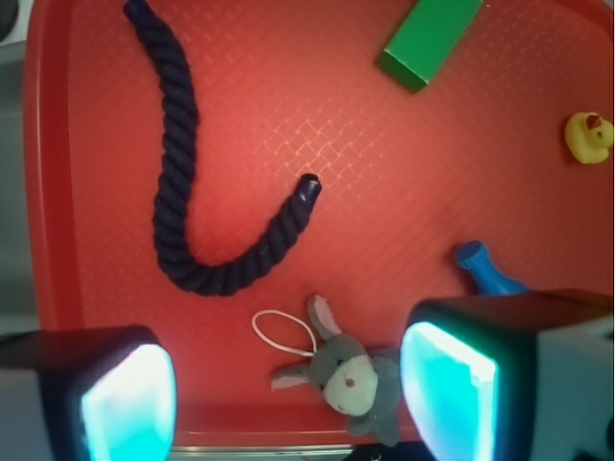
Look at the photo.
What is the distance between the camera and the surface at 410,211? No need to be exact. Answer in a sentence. Measured from the camera, the surface at 410,211 is 18 cm away.
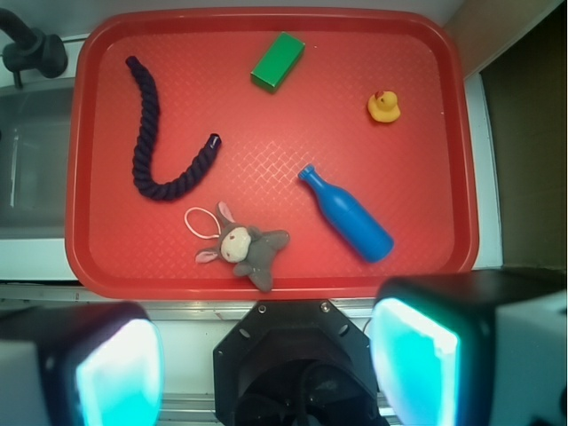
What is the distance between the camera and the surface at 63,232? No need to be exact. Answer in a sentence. Measured from the camera, the surface at 63,232 is 29 cm away.
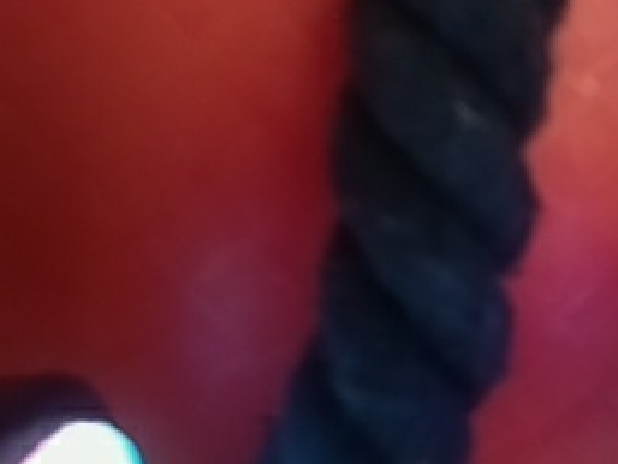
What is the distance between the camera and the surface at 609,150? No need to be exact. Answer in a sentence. Measured from the camera, the surface at 609,150 is 7 cm away.
